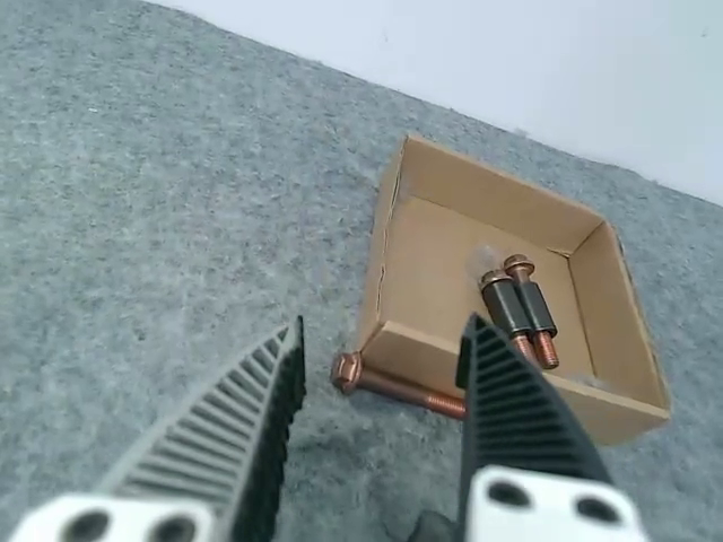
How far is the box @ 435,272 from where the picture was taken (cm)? Depth: 31.1 centimeters.
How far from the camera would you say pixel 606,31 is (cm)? Around 41.7 centimeters.
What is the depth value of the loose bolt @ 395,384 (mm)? The camera is 235 millimeters from the loose bolt @ 395,384.
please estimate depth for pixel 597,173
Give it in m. 0.491 meters.
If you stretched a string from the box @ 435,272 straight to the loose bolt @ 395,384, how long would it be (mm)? 96 millimeters
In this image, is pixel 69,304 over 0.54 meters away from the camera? Nope
